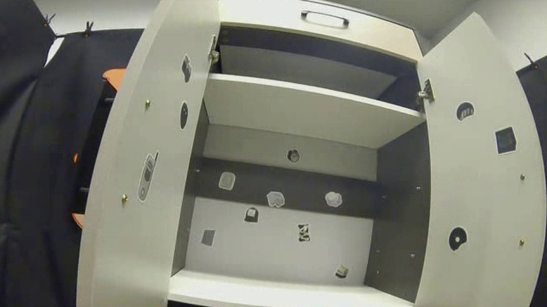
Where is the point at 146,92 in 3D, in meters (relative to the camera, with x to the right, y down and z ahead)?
(-0.115, -0.068, 0.235)

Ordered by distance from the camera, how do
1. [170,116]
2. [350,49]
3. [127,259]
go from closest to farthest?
[127,259]
[170,116]
[350,49]

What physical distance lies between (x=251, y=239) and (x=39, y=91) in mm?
995

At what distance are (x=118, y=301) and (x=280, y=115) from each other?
0.534 m

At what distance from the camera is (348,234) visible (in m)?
0.699

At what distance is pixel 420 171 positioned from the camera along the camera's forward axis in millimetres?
534

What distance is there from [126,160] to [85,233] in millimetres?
79

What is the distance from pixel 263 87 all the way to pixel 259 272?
1.626 feet

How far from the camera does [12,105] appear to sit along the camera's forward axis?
25.20 inches

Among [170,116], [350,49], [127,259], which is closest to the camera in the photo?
[127,259]

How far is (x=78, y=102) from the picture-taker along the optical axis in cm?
86.6

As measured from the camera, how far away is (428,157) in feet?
1.673

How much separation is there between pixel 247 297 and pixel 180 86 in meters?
0.397

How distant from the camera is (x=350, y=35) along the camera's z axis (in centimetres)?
55.8

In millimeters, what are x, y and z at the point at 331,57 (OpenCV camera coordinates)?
(145, -264, 626)

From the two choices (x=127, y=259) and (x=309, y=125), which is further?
(x=309, y=125)

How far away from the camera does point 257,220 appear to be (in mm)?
672

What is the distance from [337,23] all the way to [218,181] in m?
0.528

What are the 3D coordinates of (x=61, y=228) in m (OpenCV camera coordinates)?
(-0.750, 0.283, 0.736)

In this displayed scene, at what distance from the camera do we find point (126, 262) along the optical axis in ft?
0.707

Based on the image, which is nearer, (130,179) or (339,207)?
(130,179)

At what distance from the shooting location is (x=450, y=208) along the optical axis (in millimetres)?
406
